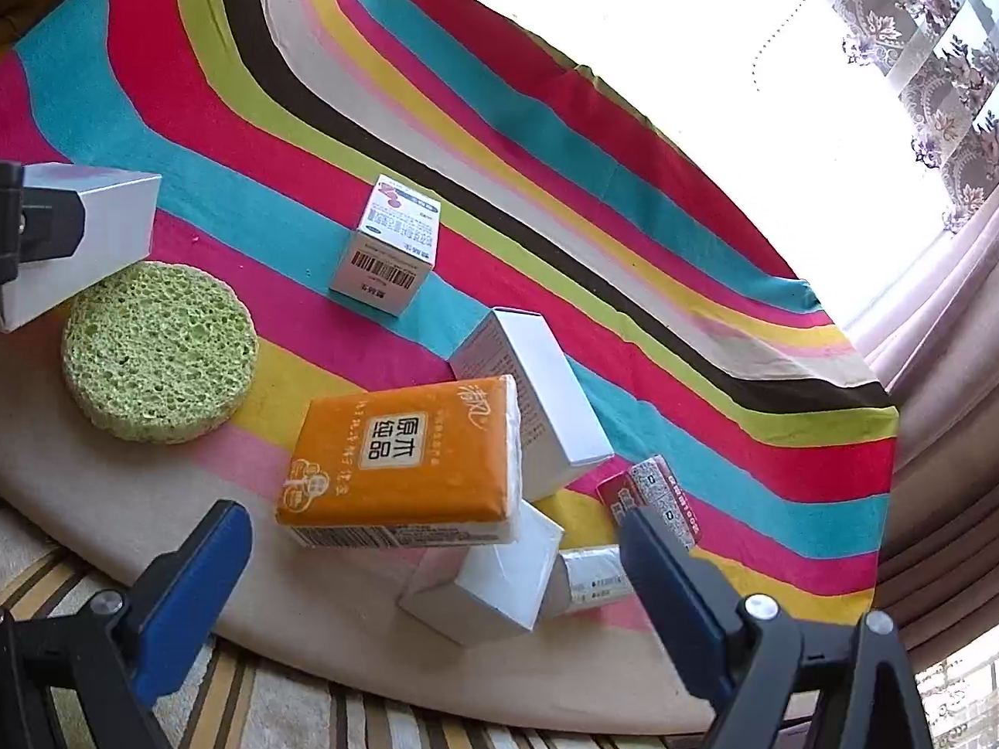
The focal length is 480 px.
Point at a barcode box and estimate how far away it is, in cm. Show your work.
Location: (391, 247)
Edges: (355, 231), (433, 266)
Size in pixels = √((433 − 355)² + (266 − 231)²) = 85 px
Physical size ≈ 3.9 cm
Distance from the camera = focal length × physical size / size in pixels = 480 × 3.9 / 85 = 22.0 cm
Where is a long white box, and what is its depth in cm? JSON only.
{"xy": [537, 398], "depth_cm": 19.3}
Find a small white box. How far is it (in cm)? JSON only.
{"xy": [492, 576], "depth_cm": 13.4}
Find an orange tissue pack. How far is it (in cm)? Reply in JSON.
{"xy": [401, 461], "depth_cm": 13.4}
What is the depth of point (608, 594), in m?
0.172
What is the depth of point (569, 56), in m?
0.476
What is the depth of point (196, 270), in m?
0.173
